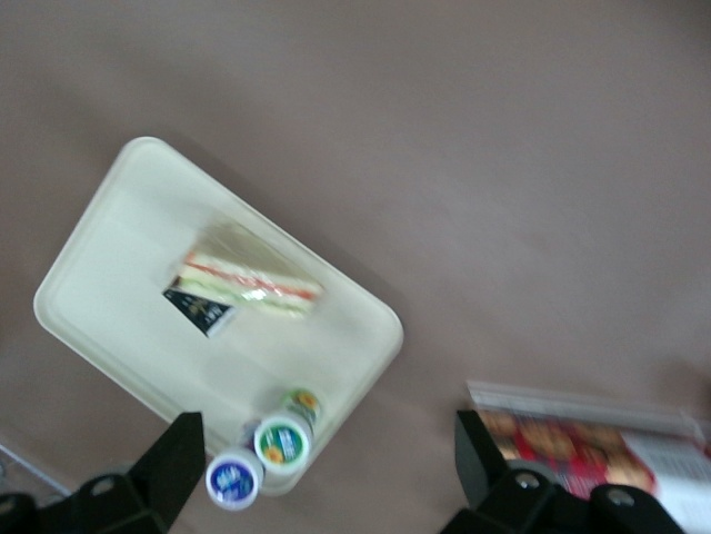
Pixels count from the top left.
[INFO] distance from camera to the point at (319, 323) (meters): 0.488
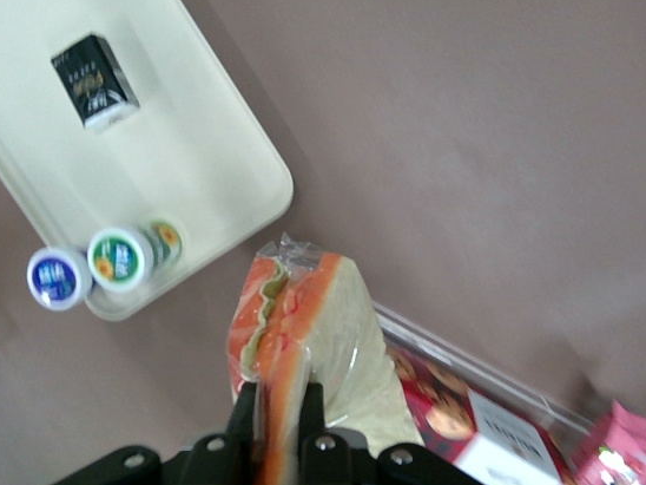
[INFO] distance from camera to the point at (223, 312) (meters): 0.480
